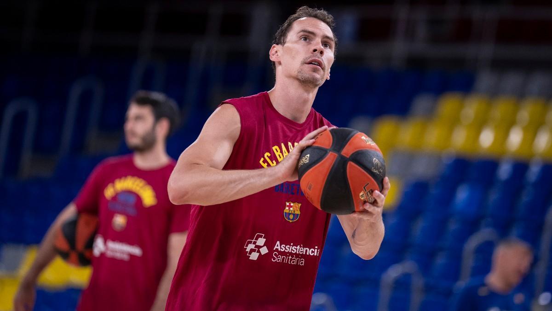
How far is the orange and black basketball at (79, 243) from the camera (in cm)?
935.9
